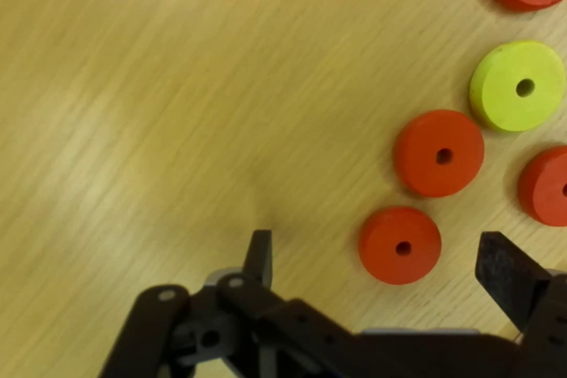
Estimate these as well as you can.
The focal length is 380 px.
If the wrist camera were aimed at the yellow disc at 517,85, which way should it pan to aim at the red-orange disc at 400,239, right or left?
left
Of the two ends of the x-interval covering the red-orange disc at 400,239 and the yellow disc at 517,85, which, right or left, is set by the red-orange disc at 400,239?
left
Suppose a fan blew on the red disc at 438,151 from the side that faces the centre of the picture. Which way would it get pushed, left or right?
right
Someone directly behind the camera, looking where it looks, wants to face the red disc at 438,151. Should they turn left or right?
right
